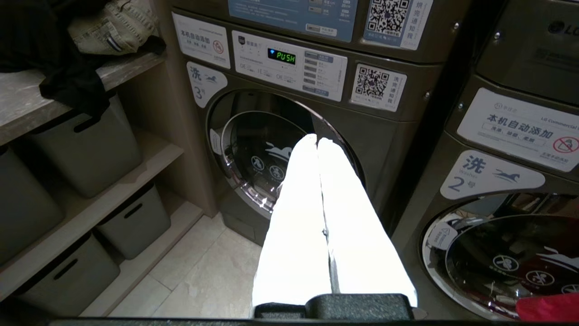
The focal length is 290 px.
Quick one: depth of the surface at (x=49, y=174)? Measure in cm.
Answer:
102.6 cm
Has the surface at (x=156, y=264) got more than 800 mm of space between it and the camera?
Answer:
yes
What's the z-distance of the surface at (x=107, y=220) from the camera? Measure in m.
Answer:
1.071 m
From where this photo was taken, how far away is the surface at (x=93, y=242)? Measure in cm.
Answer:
106.6 cm
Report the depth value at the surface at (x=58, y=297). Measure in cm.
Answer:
103.4 cm
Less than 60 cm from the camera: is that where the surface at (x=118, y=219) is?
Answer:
no
